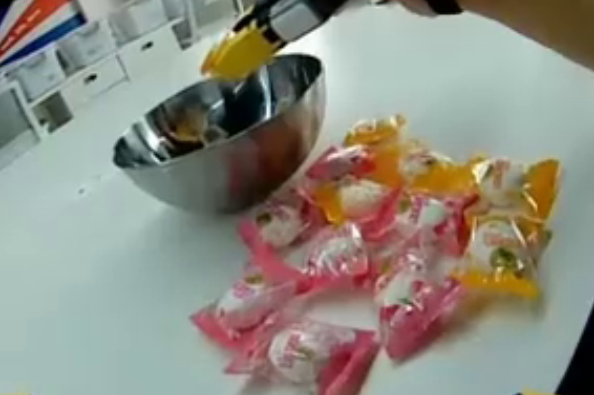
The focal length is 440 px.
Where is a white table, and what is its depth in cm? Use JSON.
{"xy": [72, 372], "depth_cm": 28.6}
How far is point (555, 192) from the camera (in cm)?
25.6
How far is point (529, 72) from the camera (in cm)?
40.9
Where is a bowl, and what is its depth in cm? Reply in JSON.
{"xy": [257, 156], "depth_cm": 31.1}
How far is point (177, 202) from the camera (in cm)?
34.5
